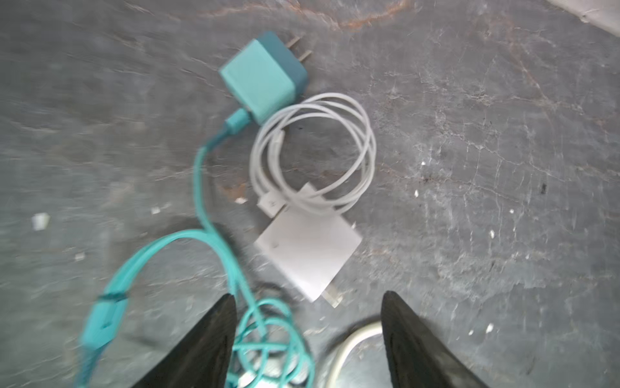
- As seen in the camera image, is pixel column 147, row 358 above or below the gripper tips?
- In the camera image, pixel column 147, row 358 is below the gripper tips.
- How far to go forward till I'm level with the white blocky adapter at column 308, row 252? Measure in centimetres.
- Close to 4.1 cm.
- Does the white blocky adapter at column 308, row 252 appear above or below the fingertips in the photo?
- The white blocky adapter at column 308, row 252 appears above the fingertips in the photo.
